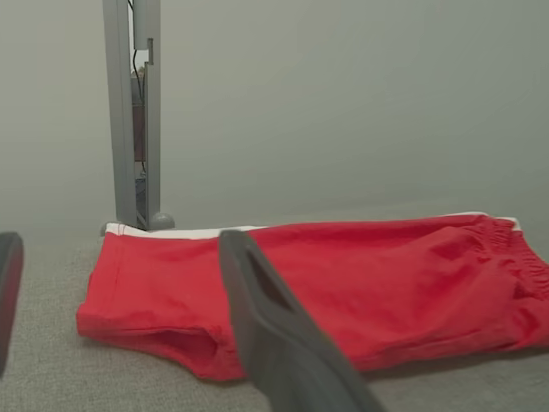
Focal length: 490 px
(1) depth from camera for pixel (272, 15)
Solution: ~67.0 centimetres
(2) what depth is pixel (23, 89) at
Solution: ~56.5 centimetres
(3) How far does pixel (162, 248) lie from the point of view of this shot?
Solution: ~36.9 centimetres
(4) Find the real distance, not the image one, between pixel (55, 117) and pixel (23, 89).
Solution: ~5.4 centimetres
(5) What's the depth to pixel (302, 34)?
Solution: ~69.7 centimetres
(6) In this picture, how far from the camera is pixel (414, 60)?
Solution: ~77.7 centimetres
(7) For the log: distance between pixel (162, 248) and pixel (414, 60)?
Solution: ~54.7 centimetres
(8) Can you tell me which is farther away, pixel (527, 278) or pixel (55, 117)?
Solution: Pixel (55, 117)
